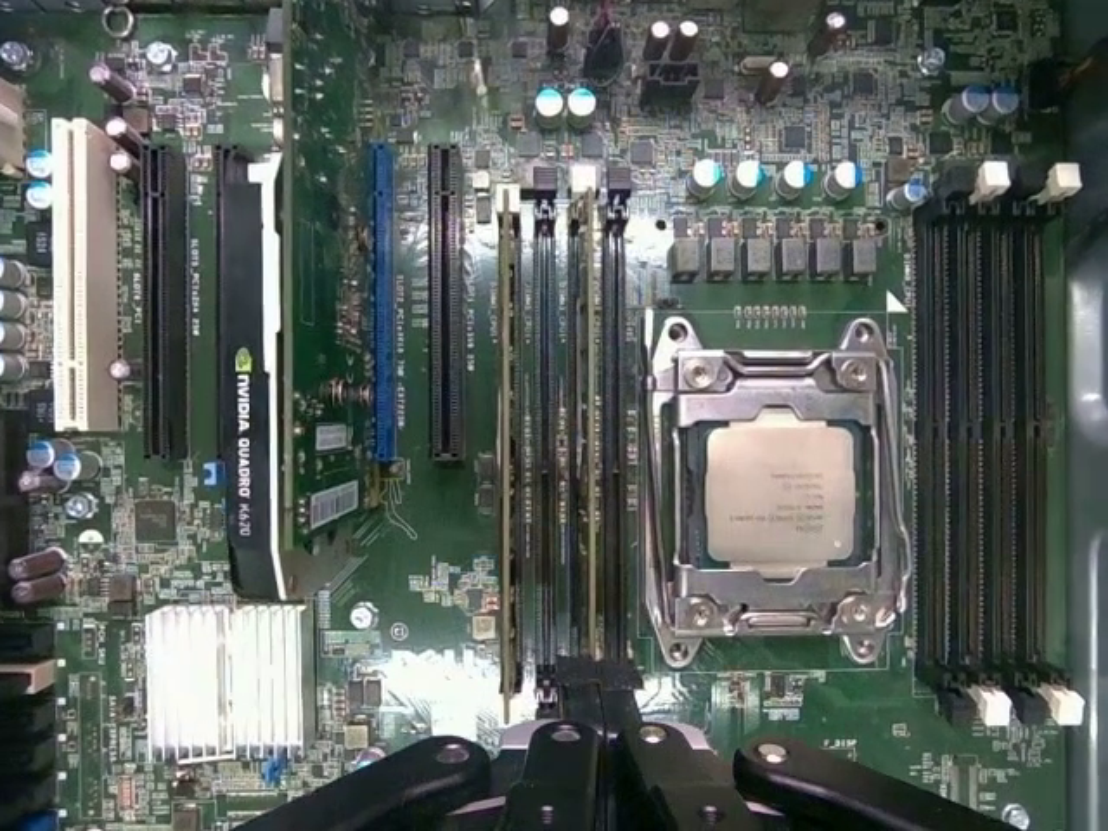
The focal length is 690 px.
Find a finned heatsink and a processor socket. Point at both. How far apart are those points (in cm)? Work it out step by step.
Finned heatsink: at (225, 681), depth ~ 19.1 cm
Processor socket: at (779, 492), depth ~ 19.7 cm
Gap across the image ~ 16.5 cm
Depth gap = 19.7 - 19.1 = 0.6 cm
Straight-line distance = sqrt(gap across the image**2 + depth gap**2) = sqrt(16.5**2 + 0.6**2) = 16.5 cm
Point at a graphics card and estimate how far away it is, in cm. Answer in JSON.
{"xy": [251, 347], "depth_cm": 13.2}
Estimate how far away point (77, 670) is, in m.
0.20
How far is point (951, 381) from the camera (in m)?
0.20
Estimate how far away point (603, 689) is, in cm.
14.1
